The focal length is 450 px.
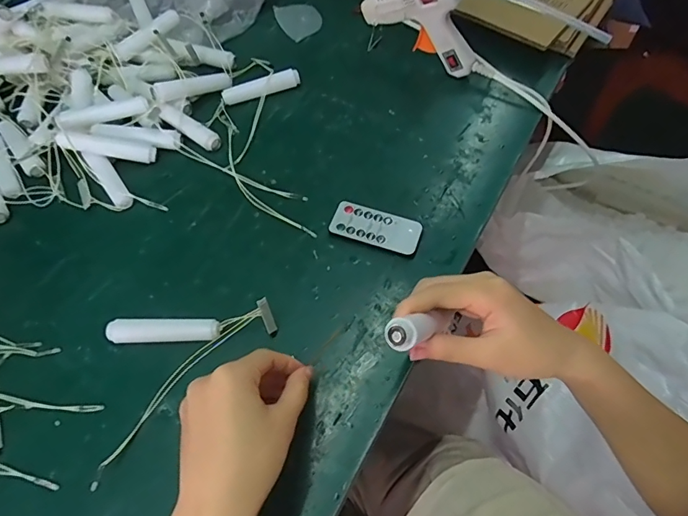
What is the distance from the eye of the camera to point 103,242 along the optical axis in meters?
0.44

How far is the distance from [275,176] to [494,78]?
0.28 m

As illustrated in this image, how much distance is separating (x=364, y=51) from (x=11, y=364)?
500 millimetres

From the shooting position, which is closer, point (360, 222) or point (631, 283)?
point (360, 222)

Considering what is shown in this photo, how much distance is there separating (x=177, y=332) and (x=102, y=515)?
0.14m

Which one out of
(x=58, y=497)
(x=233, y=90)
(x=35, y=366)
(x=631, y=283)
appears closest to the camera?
(x=58, y=497)

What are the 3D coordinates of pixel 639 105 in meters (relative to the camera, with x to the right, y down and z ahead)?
(0.863, -0.447, 1.291)

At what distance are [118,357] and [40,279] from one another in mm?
118

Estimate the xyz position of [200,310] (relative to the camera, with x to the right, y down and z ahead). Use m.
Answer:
(-0.126, 0.046, 0.404)

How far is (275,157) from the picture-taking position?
49.1 cm

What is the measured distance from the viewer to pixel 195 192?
47.1 centimetres

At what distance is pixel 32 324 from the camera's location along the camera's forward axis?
406 mm

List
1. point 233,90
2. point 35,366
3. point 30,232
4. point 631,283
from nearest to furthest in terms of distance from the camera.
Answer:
point 35,366 < point 30,232 < point 233,90 < point 631,283

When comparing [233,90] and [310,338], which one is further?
[233,90]

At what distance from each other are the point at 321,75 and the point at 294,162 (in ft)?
0.46

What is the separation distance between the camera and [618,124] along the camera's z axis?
142.5cm

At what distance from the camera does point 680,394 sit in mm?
485

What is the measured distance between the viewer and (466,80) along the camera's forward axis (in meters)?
0.55

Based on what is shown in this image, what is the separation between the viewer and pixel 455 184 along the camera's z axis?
0.46 metres

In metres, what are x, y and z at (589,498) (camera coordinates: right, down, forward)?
(0.309, 0.302, 0.558)

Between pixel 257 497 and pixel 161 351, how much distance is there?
169 mm

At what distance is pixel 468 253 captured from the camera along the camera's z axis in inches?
16.35

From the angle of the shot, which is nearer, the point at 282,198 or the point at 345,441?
the point at 345,441
